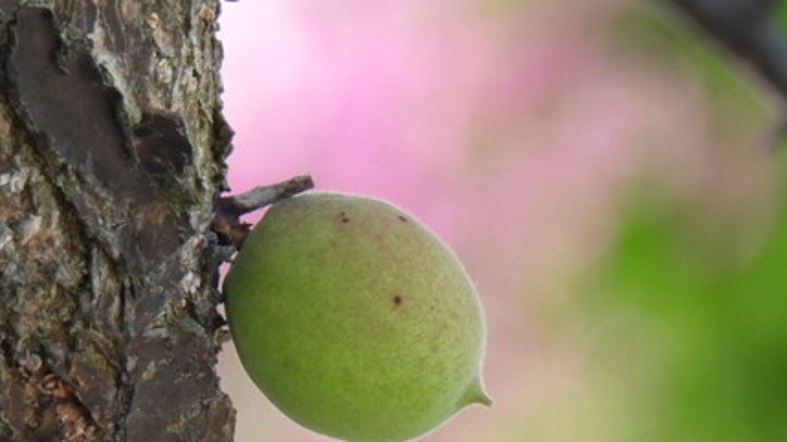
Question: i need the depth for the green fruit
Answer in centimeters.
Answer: around 27.3 cm

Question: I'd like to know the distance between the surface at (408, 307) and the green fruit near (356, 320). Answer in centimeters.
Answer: around 0.6 cm

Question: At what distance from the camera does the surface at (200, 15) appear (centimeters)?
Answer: around 27.2 cm

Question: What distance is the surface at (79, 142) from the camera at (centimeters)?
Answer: around 26.0 cm

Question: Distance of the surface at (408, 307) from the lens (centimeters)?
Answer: around 27.7 cm

